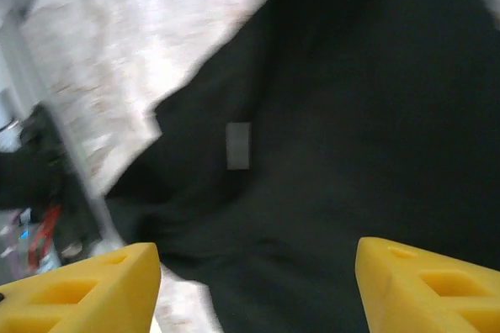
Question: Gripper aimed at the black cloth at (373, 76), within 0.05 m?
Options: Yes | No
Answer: No

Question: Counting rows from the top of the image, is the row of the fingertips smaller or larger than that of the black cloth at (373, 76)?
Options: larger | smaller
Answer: larger

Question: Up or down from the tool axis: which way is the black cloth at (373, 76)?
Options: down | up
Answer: up

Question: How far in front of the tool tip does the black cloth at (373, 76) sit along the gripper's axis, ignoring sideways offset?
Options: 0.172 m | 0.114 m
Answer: 0.114 m

